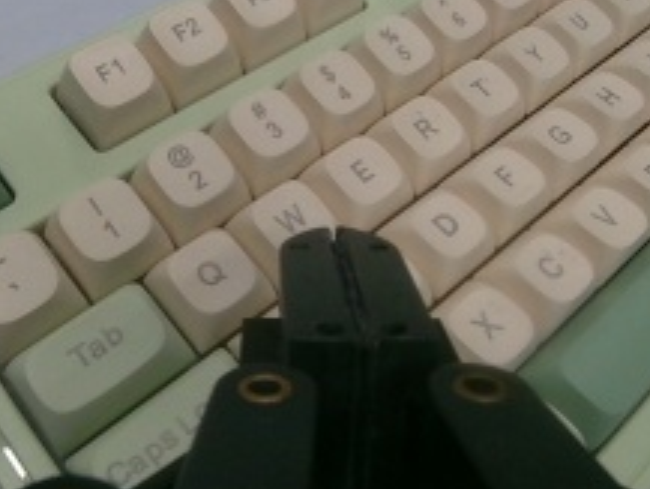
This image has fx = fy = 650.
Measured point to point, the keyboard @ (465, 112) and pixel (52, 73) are 9 centimeters apart.
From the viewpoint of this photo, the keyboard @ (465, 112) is 15 centimeters away.
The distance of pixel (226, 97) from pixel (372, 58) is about 3 centimeters.
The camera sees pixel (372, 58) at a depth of 14 centimeters.
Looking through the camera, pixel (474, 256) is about 13 centimeters away.
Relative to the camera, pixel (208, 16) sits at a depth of 14 centimeters.
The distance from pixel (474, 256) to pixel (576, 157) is 4 centimeters.
